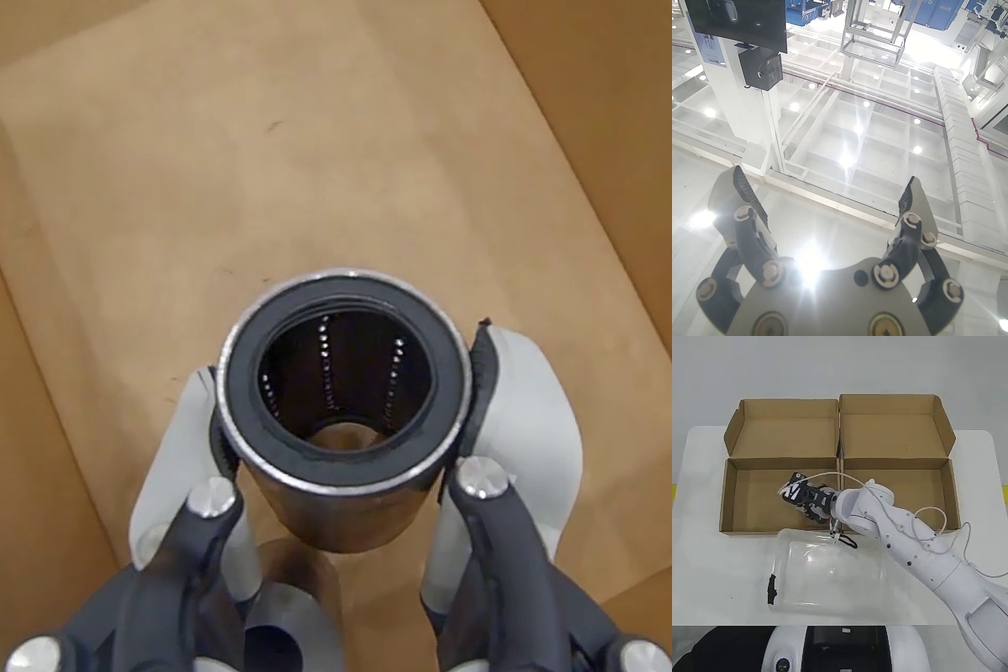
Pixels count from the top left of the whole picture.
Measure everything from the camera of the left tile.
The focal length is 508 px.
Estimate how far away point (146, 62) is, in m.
0.18
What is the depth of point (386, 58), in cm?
18.4
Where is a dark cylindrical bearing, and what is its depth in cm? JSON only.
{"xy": [339, 509], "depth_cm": 10.2}
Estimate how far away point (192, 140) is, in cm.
18.0
